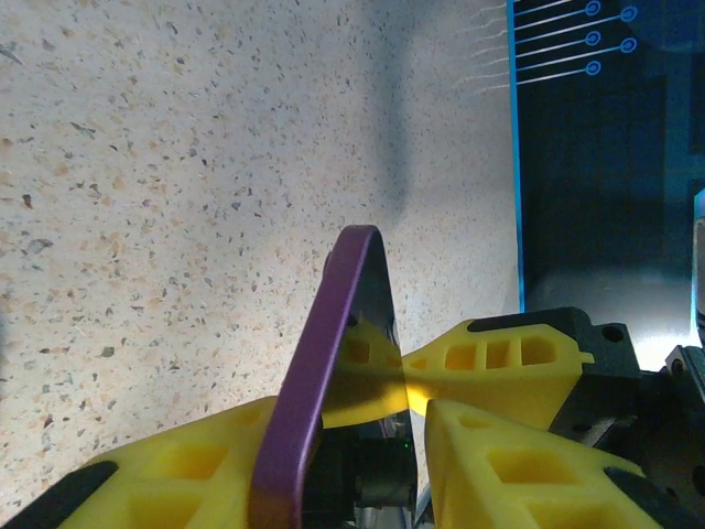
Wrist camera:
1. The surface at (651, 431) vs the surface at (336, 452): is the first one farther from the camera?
Yes.
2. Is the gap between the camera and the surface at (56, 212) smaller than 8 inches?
Yes.
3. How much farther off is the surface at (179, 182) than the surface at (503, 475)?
3.1 inches.
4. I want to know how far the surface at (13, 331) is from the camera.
4.3 inches.
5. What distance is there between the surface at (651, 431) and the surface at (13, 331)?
7.3 inches.
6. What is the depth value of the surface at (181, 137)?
5.9 inches.
